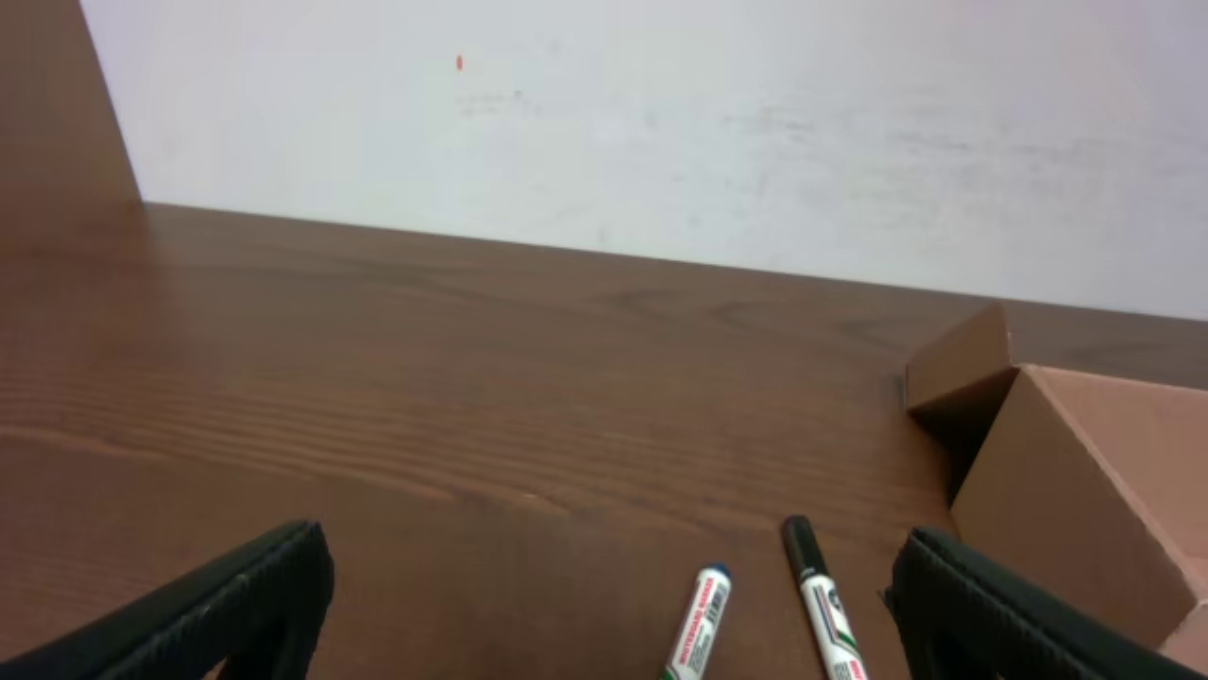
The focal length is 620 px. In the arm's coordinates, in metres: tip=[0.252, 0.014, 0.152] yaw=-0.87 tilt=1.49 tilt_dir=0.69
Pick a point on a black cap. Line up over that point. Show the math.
Black cap: pixel (806, 563)
Where the gripper would land: below the picture
Gap right in the picture ≈ 0.109 m
Gap up in the picture ≈ 0.131 m
Picture right, in the arm's axes = (cos(yaw), sin(yaw)) = (cos(-0.87), sin(-0.87)) = (0.645, -0.764)
Picture up, in the arm's axes = (-sin(yaw), cos(yaw)) = (0.764, 0.645)
Move = gap right · picture right + gap up · picture up = 0.109 · (0.645, -0.764) + 0.131 · (0.764, 0.645) = (0.170, 0.001) m
New position = tip + move = (0.252, 0.014) + (0.170, 0.001) = (0.422, 0.015) m
Distance to move = √(0.170² + 0.001²) = 0.170 m
Lined up before moving (within 0.02 m)? 0.170 ≥ 0.02, so no
